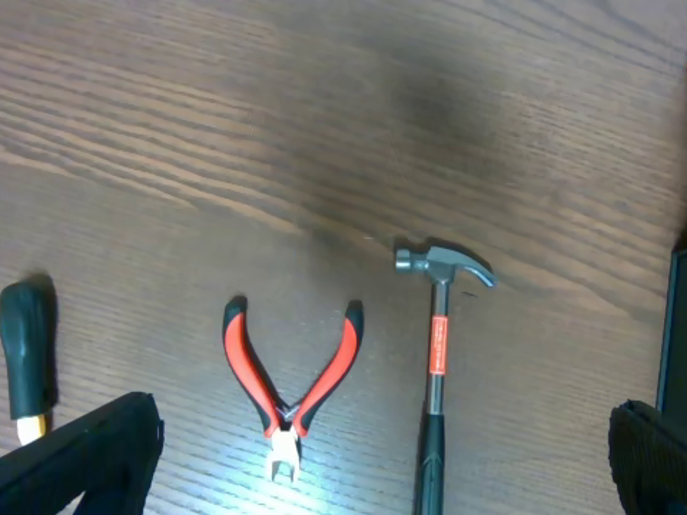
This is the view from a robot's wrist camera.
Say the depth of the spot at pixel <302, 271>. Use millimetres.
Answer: 302
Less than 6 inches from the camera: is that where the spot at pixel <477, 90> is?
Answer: No.
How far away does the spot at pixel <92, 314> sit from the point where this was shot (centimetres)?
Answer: 29.8
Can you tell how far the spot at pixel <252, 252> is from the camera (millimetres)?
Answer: 304
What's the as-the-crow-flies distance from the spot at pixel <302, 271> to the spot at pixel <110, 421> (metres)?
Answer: 0.219
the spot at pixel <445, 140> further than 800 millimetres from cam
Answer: No.
